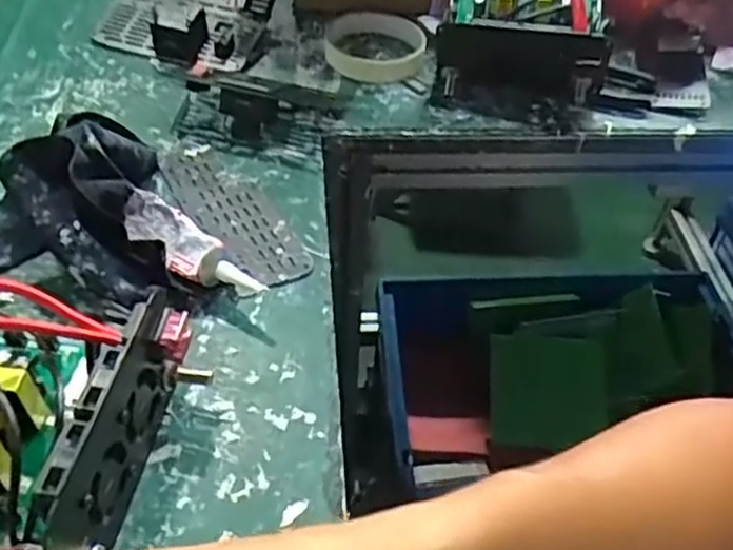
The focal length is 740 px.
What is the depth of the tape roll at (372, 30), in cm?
62.6
